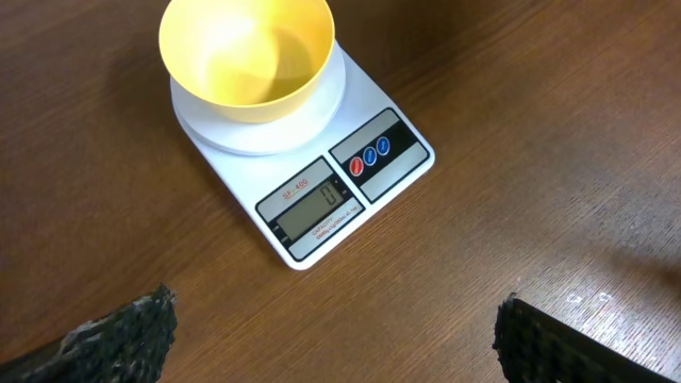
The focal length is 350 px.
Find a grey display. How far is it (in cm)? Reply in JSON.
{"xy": [322, 200], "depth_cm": 27.3}
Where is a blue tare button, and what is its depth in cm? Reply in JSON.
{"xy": [384, 144], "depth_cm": 28.8}
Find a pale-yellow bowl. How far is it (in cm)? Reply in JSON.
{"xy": [247, 48], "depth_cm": 28.3}
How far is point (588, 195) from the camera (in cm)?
30.4
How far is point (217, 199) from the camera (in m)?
0.29
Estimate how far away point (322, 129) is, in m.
0.28
